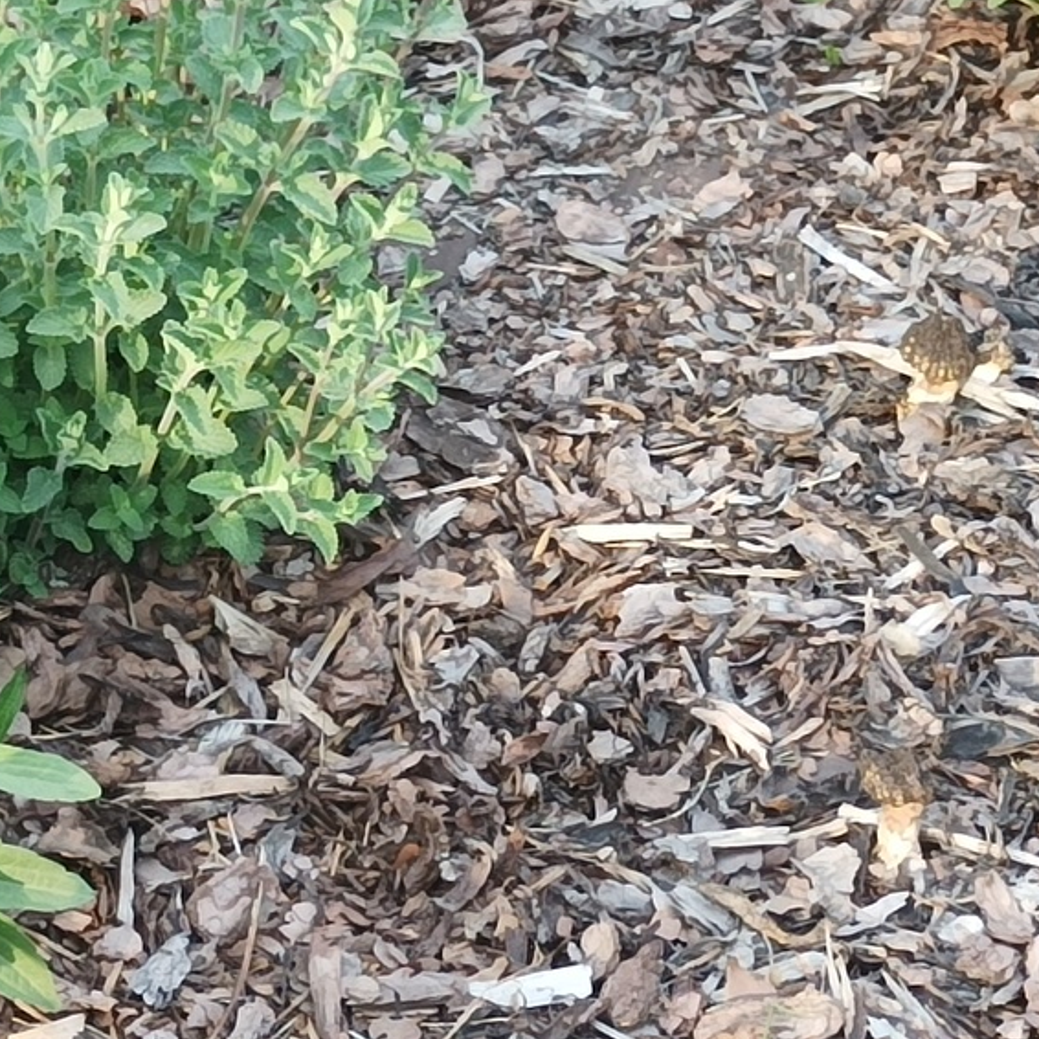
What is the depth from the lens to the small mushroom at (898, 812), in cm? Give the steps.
Edge pixels: (885, 749), (908, 869)
Physical size across the line of sight ≈ 16.9 cm
Size in the image = √((908 - 885)² + (869 - 749)²) = 122 px
Focal length ≈ 1900 px
Distance from the camera = focal length × physical size / size in the image = 1900 × 16.9 / 122 = 263.2 cm
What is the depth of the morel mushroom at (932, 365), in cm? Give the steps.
Edge pixels: (937, 313), (937, 406)
Physical size across the line of sight ≈ 15.7 cm
Size in the image = 406 - 313 = 93 px
Distance from the camera = focal length × physical size / size in the image = 1900 × 15.7 / 93 = 320.8 cm
